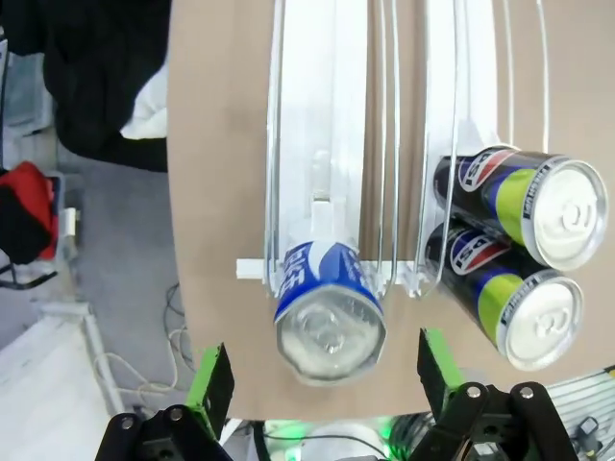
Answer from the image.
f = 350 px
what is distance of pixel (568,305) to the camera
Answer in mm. ~147 mm.
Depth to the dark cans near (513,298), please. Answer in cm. ~15.0 cm.
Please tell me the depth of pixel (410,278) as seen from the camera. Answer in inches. ~10.9 in.
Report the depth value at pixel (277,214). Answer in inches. ~11.1 in.
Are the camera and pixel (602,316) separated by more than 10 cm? Yep.
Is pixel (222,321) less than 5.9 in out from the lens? Nope.
